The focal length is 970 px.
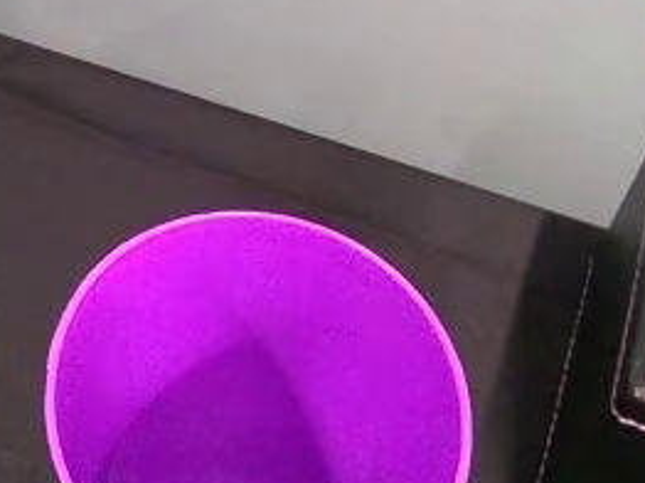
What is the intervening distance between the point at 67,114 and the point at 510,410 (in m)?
0.218

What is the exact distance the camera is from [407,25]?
0.683m

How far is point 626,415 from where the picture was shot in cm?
25.4

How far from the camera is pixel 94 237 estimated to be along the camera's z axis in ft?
1.228

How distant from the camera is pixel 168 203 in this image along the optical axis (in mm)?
391

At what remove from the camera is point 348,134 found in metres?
0.769

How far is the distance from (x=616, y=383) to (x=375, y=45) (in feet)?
1.573

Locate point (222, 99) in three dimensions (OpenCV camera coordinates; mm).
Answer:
(-82, -117, 790)

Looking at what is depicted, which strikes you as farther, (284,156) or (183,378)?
(284,156)

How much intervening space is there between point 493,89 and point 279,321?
55.0 cm

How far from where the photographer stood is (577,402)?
307 millimetres

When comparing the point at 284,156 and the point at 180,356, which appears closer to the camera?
the point at 180,356

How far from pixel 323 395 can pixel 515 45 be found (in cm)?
52.6

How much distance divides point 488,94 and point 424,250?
1.096ft

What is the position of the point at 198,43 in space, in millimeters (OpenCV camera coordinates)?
(-98, -157, 755)

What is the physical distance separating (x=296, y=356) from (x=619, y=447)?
11.8cm

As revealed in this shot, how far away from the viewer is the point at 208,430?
0.191m

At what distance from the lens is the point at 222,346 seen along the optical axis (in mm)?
179

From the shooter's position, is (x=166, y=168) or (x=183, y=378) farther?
(x=166, y=168)

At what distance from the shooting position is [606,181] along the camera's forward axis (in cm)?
72.0

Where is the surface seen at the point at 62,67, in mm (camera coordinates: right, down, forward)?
(-120, -80, 433)
